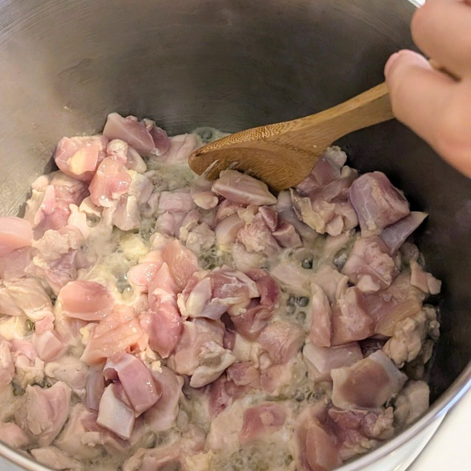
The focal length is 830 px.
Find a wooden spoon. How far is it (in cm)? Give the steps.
Location: (291, 141)
Endpoints: (197, 173), (390, 105)
Size in pixels = sqrt((390 - 197)^2 + (173 - 105)^2) = 205 px
Physical size: about 9.4 cm
Distance from the camera = focal length * physical size / size in pixels = 830 * 9.4 / 205 = 38.1 cm
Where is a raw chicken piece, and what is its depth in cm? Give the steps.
Location: (162, 313)
Endpoints: (162, 357), (163, 263)
Size in pixels = sqrt((163 - 162)^2 + (357 - 263)^2) = 94 px
Physical size: about 4.3 cm
Distance from the camera = focal length * physical size / size in pixels = 830 * 4.3 / 94 = 38.0 cm
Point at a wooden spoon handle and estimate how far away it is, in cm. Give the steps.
Location: (350, 115)
Endpoints: (304, 132), (390, 99)
Size in pixels = sqrt((390 - 304)^2 + (132 - 99)^2) = 92 px
Physical size: about 3.7 cm
Distance from the camera = focal length * physical size / size in pixels = 830 * 3.7 / 92 = 33.4 cm
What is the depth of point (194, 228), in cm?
41.6
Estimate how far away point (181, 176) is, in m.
0.441
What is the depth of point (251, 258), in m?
0.406
